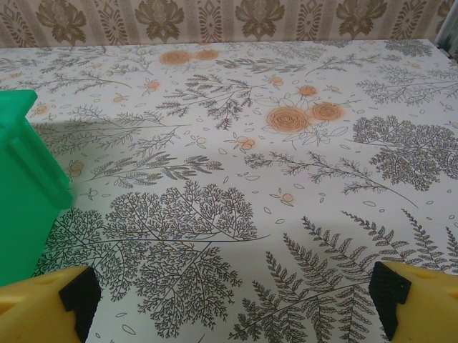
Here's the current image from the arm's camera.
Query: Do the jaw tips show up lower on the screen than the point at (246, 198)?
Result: yes
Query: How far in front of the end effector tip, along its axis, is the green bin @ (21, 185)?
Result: 7.5 cm
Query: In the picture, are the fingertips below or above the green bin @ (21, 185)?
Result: below
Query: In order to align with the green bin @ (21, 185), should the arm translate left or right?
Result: left
